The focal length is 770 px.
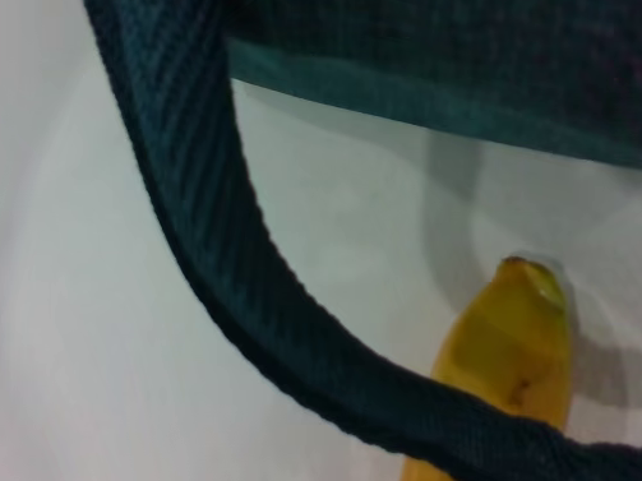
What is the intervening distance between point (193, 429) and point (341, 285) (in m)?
0.061

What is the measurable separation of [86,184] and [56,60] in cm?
4.9

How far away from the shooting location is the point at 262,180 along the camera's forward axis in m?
0.242

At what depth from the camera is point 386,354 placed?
222mm

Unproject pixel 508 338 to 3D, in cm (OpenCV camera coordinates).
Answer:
(4.6, 2.4, 19.2)

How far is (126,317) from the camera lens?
0.794ft

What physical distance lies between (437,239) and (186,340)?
8.1 centimetres

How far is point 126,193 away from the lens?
25.1 cm

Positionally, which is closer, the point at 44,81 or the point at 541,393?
the point at 541,393

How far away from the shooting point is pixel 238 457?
0.737 ft

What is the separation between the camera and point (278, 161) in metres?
0.242

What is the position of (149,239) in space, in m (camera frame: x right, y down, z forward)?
(-0.055, 0.000, 0.246)

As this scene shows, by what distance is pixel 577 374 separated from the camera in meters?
0.210

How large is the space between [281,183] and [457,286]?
6.3 cm

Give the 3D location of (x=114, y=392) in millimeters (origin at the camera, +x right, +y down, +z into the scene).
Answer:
(-64, 47, 237)

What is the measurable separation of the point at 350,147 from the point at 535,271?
6.9 cm

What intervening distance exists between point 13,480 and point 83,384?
0.036 m

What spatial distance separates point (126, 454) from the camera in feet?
0.762

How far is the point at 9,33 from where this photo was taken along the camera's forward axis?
0.277 m
